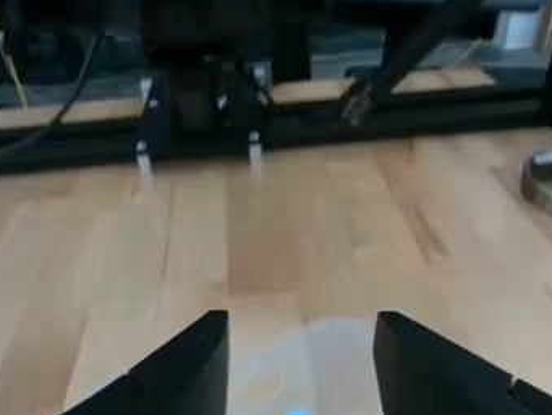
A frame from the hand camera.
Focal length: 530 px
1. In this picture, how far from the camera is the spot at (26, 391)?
29.5 centimetres
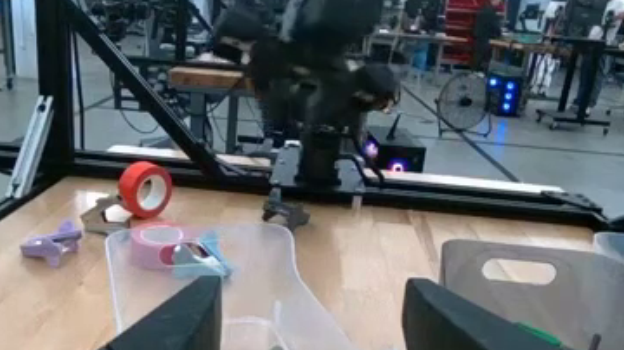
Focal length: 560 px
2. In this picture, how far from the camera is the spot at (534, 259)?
45.1 centimetres
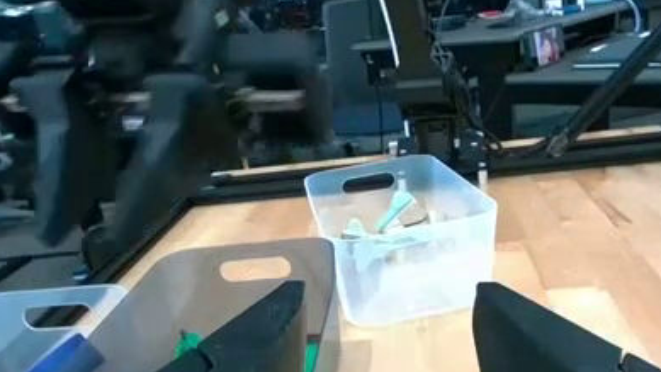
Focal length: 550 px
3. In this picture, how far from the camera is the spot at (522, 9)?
141.8 centimetres
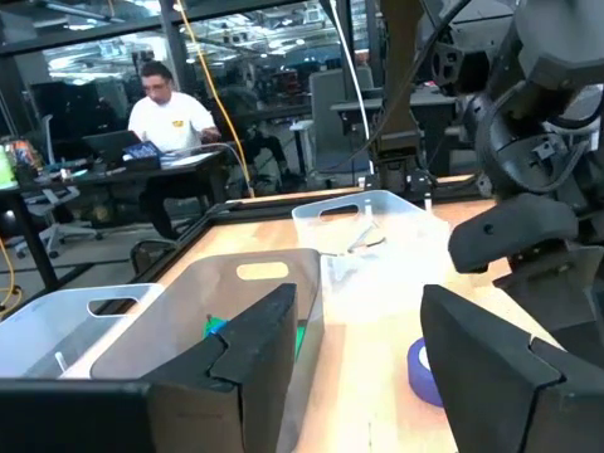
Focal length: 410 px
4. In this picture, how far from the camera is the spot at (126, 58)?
356.6 centimetres
